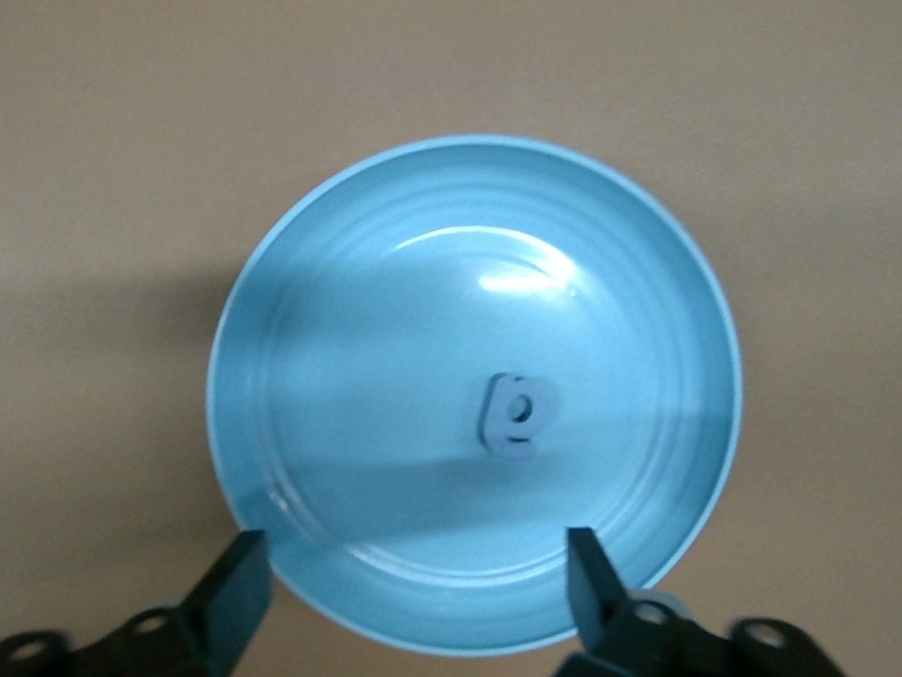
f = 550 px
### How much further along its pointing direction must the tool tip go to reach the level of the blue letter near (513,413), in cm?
5.9 cm

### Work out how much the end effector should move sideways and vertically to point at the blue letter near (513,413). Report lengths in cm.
right 3.5 cm, up 2.4 cm

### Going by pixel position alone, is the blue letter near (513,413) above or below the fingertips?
above

